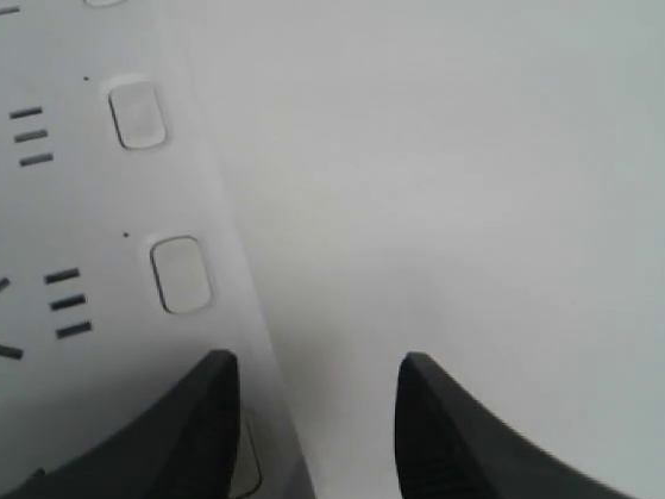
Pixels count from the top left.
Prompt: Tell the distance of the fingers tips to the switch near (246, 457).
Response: 2.2 cm

